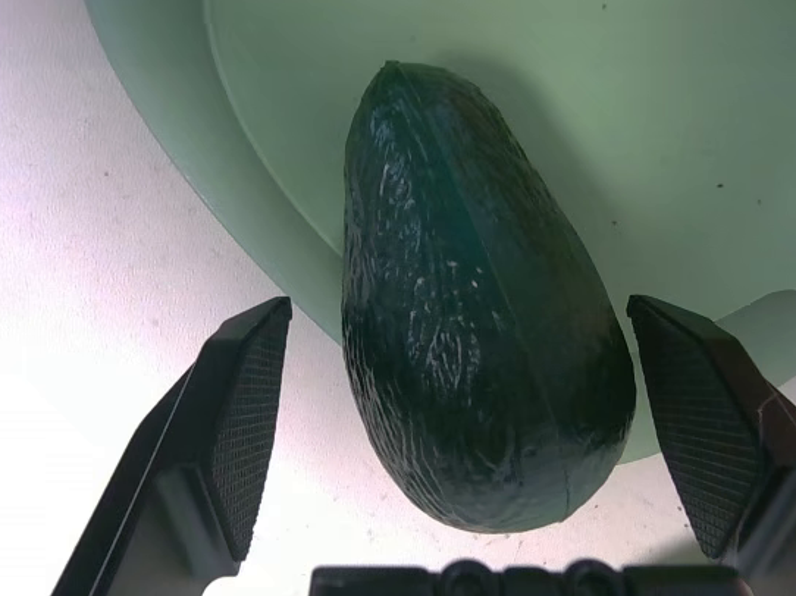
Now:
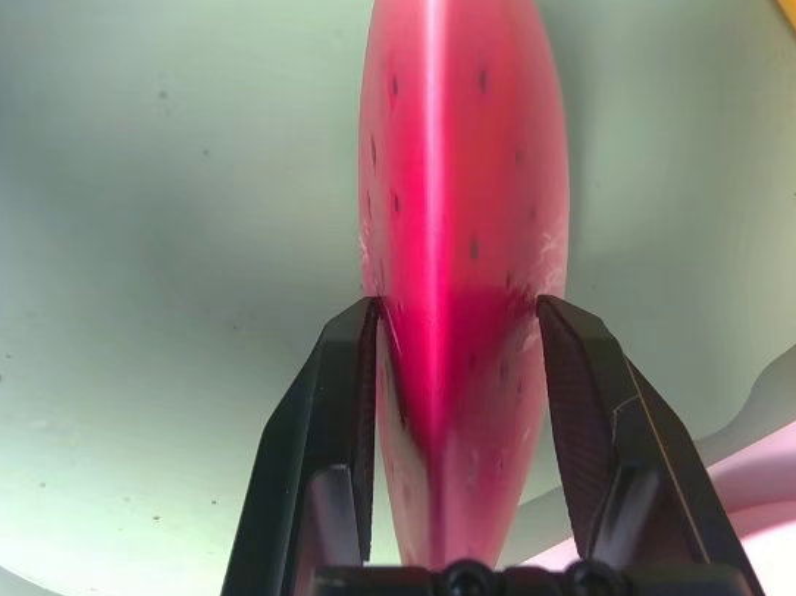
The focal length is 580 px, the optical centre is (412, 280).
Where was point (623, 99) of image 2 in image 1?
out of view
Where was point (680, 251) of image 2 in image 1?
out of view
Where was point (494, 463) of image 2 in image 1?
out of view
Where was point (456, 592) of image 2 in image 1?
on the gripper
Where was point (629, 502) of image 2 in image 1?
on the gripper
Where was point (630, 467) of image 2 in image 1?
on the gripper
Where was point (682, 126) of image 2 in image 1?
out of view
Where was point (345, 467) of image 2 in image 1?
on the gripper
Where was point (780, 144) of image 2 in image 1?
out of view
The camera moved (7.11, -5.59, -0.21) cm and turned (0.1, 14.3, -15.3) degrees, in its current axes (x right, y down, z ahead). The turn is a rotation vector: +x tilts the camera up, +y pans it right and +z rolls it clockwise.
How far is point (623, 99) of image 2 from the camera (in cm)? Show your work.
Match in image 1: out of view, so can't triangulate
Depth by eye: about 14.4 cm
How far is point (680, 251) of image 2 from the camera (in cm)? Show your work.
Match in image 1: out of view, so can't triangulate
Depth by eye: about 15.8 cm
